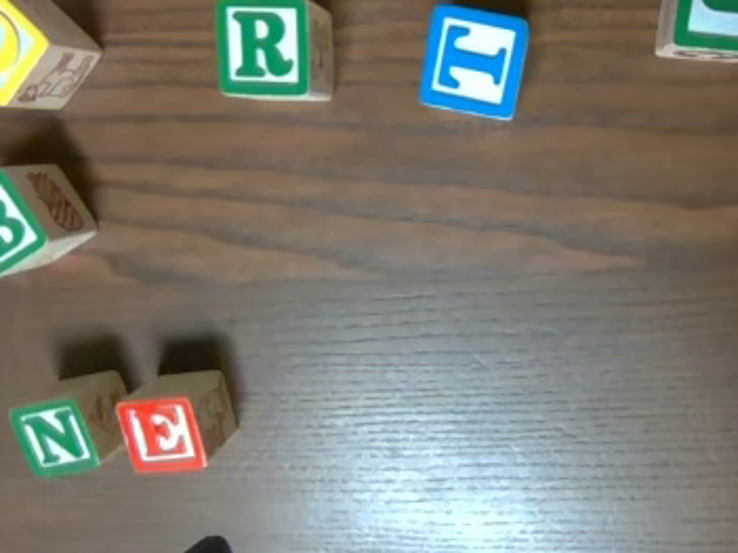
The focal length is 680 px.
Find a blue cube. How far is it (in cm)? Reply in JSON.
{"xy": [476, 38], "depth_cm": 20.9}
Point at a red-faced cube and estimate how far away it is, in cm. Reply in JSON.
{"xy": [177, 417], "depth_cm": 25.3}
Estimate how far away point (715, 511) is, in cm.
28.0
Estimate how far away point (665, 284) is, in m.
0.256
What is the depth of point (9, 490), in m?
0.305
